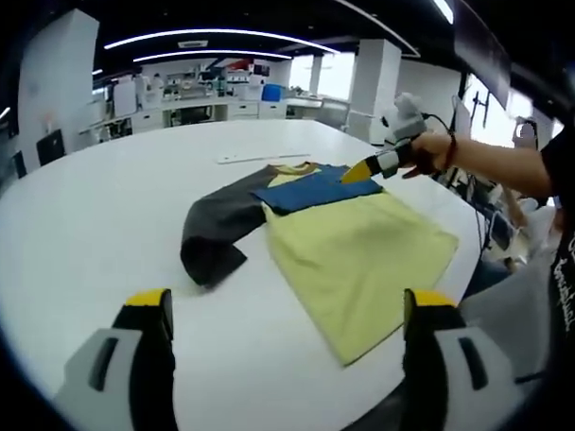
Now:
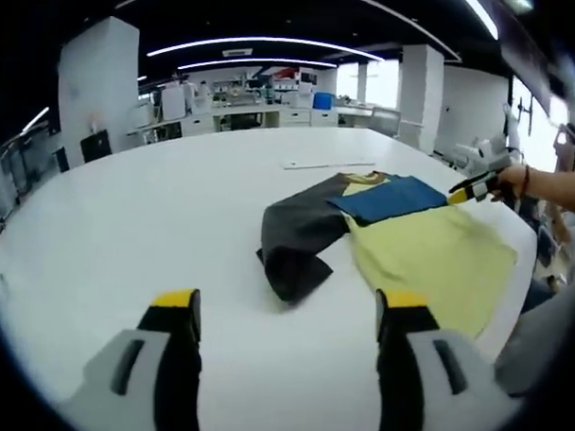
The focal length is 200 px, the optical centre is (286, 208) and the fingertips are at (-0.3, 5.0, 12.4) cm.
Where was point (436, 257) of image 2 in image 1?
[358, 244]
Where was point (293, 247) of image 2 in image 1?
[210, 237]
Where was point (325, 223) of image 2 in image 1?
[245, 214]
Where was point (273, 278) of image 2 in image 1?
[189, 265]
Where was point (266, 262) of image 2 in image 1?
[181, 251]
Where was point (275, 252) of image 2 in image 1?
[190, 242]
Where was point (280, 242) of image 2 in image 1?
[198, 233]
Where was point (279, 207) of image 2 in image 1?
[205, 201]
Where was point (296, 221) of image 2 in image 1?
[218, 213]
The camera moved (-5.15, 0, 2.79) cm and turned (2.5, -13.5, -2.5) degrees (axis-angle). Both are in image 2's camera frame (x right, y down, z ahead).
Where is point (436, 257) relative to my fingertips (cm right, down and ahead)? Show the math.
Same point in image 1: (358, 244)
Lens distortion: too large to triangulate
Estimated depth ≈ 23.7 cm
Right of the camera ≈ 23.2 cm
Down from the camera ≈ 7.6 cm
Offset = (right, down, depth) - fingertips = (23.2, 7.6, 23.7) - (-0.3, 5.0, 12.4) = (23.5, 2.6, 11.3) cm
Is that point where the fingertips would close? no
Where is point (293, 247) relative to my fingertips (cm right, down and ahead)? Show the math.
Same point in image 1: (210, 237)
Lens distortion: too large to triangulate
Estimated depth ≈ 23.0 cm
Right of the camera = (x - centre x) × depth / focal length = (293 - 286) × 23.0 / 200 = 0.8 cm
Down from the camera = (y - centre y) × depth / focal length = (247 - 208) × 23.0 / 200 = 4.5 cm
Offset = (right, down, depth) - fingertips = (0.8, 4.5, 23.0) - (-0.3, 5.0, 12.4) = (1.1, -0.5, 10.6) cm
Is that point where the fingertips would close? no
